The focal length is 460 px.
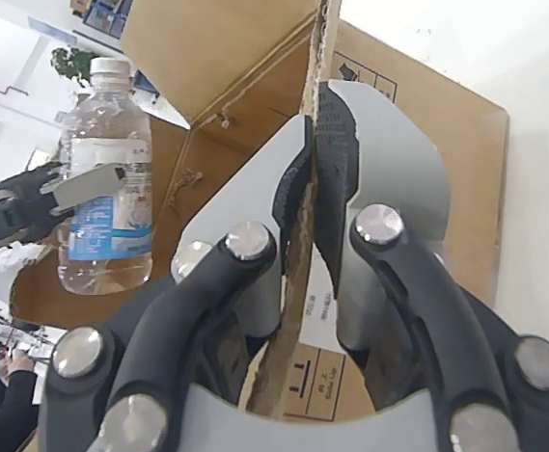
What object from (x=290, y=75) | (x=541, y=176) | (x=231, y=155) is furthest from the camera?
(x=231, y=155)

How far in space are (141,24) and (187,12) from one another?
96mm

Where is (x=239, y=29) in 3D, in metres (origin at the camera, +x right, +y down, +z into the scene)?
(-0.029, -0.143, 0.326)

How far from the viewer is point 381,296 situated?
85 millimetres

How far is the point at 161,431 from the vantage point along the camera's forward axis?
0.211 ft

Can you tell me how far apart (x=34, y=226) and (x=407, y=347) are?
1.057 ft

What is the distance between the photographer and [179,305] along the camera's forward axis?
0.080 meters

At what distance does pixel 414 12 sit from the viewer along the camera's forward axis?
45.0cm

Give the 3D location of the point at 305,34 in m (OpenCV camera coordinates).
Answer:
(0.017, -0.121, 0.281)

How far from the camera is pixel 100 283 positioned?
360 mm

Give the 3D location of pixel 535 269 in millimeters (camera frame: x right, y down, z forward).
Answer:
(151, 27, 265)

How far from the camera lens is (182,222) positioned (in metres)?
0.486

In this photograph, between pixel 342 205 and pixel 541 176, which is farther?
pixel 541 176

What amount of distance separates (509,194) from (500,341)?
0.816 feet

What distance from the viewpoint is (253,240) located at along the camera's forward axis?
88 millimetres

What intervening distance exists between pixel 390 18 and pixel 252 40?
24.9 cm

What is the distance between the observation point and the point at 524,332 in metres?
0.265

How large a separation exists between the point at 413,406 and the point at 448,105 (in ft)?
0.731

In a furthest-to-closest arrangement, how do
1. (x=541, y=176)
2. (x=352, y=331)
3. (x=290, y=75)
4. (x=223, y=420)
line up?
(x=290, y=75) > (x=541, y=176) > (x=352, y=331) > (x=223, y=420)

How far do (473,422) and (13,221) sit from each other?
0.340 meters

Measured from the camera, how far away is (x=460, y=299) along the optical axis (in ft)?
0.249

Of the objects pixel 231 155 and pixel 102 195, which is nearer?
pixel 102 195
